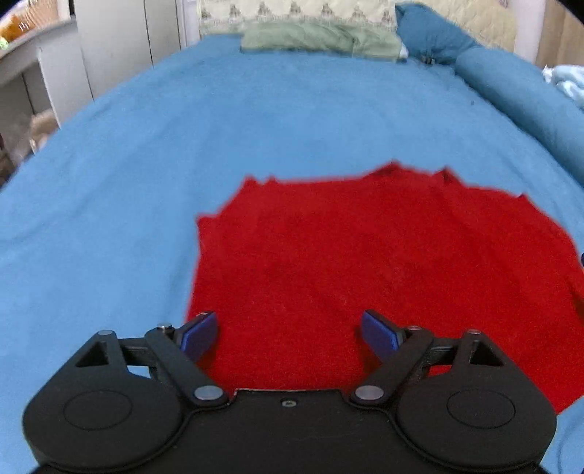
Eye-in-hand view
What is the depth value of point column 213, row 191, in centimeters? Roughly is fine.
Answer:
I'd say 26 cm.
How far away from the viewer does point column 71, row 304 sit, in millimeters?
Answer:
I'd estimate 170 mm.
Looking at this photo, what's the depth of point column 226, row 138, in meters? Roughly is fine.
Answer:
I'd say 0.33 m.
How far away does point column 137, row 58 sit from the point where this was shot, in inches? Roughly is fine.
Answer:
About 30 in from the camera.
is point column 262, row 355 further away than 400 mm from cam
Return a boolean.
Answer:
False
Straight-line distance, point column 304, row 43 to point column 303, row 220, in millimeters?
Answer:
Around 947 mm.
